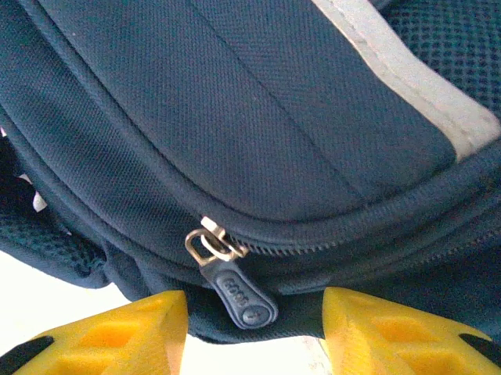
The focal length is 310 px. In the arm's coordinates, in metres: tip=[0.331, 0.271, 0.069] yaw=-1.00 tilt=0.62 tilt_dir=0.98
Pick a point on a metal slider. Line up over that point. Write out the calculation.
Metal slider: at (210, 243)
Spot straight below the gripper: (255, 303)
Gap right in the image ≈ -0.008 m
Gap up in the image ≈ 0.018 m
Image right, in the arm's axes = (cos(yaw), sin(yaw)) = (cos(-1.00), sin(-1.00)) = (0.540, -0.841)
Image up, in the arm's axes = (-sin(yaw), cos(yaw)) = (0.841, 0.540)
Move = gap right × image right + gap up × image up = -0.008 × (0.540, -0.841) + 0.018 × (0.841, 0.540) = (0.011, 0.016) m
Goal = tip + move = (0.331, 0.271) + (0.011, 0.016) = (0.342, 0.287) m
Length of the move = √(0.011² + 0.016²) = 0.019 m
Lined up to begin with (within 0.02 m)? 0.019 < 0.02, so yes
